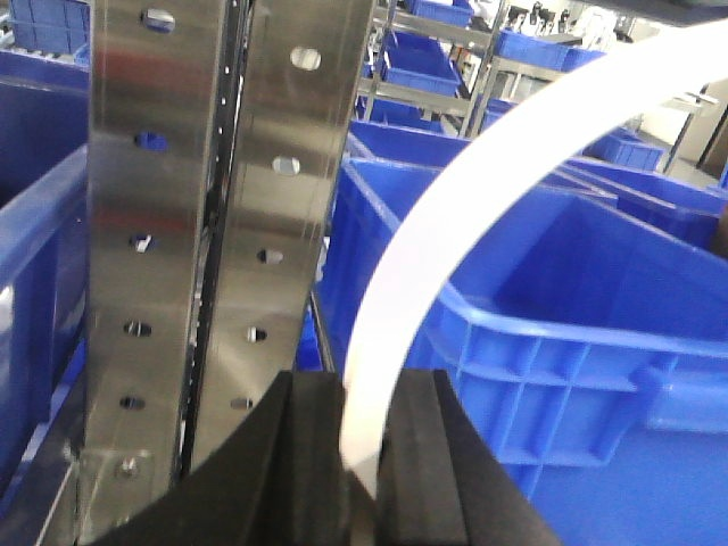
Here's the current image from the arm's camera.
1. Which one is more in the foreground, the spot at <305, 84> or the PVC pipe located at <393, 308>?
PVC pipe located at <393, 308>
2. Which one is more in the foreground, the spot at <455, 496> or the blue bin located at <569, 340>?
spot at <455, 496>
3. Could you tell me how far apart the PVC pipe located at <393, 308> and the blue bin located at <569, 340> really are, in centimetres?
20.9
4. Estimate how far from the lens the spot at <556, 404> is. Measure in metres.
0.293
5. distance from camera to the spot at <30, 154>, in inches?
22.0
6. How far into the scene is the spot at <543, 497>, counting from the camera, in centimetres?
32.3
